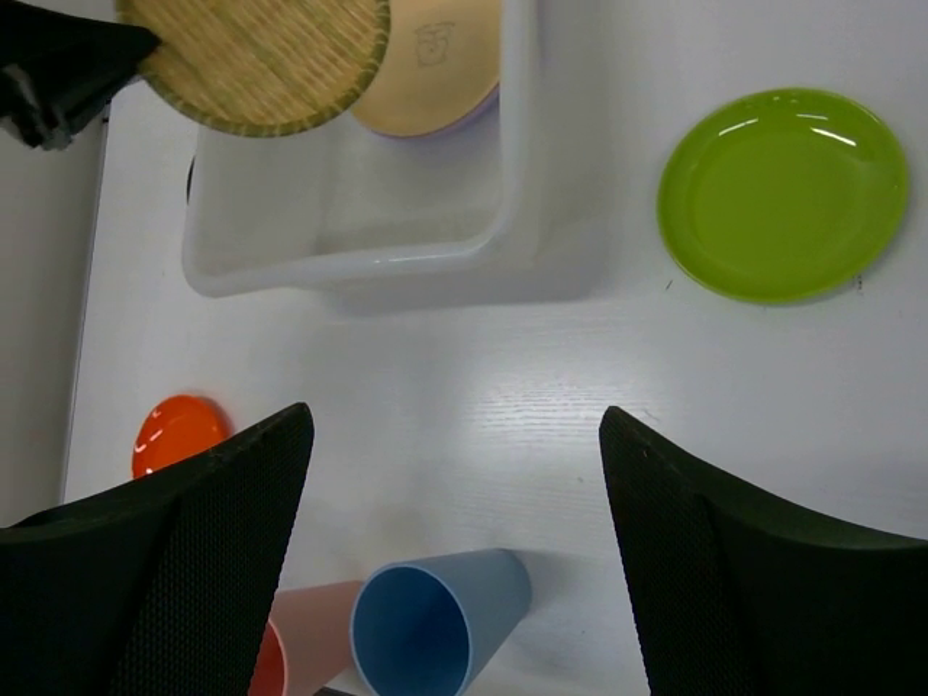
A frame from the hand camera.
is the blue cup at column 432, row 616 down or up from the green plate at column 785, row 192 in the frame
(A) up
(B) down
B
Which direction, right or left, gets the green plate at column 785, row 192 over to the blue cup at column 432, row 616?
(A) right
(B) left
B
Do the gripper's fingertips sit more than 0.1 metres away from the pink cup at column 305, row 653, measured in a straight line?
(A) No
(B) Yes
B
